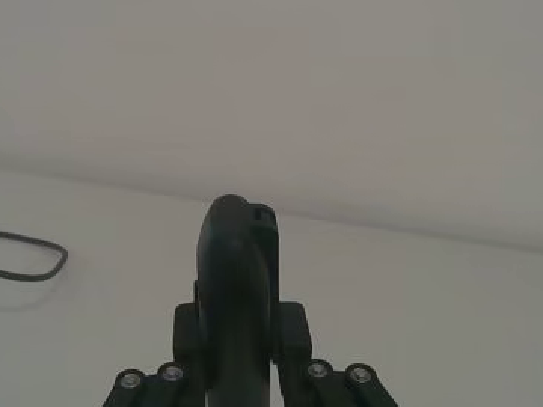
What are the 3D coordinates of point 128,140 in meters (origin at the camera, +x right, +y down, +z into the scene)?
(-0.159, -0.070, 0.651)

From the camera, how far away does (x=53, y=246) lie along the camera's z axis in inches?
20.64

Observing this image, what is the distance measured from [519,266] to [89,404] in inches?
15.80

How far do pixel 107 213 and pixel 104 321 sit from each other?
6.45 inches

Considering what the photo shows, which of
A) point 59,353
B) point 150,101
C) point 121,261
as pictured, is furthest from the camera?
point 150,101

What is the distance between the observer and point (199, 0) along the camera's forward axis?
1.849 feet

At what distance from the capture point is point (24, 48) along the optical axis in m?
0.628

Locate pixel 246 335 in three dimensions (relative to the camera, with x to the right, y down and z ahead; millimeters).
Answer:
(-7, 35, 156)

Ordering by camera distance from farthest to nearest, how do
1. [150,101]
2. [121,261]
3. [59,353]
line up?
[150,101] → [121,261] → [59,353]

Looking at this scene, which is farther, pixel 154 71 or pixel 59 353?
pixel 154 71

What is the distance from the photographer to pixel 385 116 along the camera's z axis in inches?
22.71

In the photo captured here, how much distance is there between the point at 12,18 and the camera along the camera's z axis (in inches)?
24.20

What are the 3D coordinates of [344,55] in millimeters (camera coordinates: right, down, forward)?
(67, -139, 559)

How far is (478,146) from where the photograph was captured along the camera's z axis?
0.570 metres

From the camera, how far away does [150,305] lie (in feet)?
1.558

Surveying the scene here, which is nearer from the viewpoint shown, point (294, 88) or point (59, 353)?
point (59, 353)

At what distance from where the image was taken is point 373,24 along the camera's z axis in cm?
54.0

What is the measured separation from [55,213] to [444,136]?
0.387 meters

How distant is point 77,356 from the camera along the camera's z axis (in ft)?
1.378

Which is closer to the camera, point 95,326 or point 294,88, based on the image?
point 95,326

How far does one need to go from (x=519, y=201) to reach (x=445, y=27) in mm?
182

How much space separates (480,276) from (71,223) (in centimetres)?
38.5

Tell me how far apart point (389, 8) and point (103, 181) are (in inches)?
14.16
